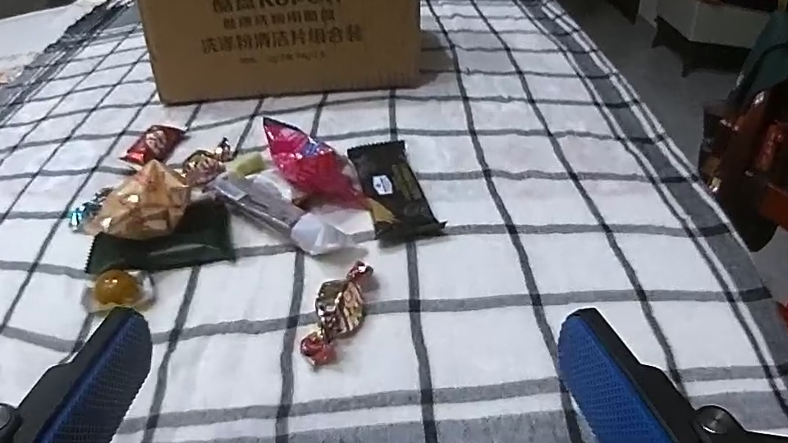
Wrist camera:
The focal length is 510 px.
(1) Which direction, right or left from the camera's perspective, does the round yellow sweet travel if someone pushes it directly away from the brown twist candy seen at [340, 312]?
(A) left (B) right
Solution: A
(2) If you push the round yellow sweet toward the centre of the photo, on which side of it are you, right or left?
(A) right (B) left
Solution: B
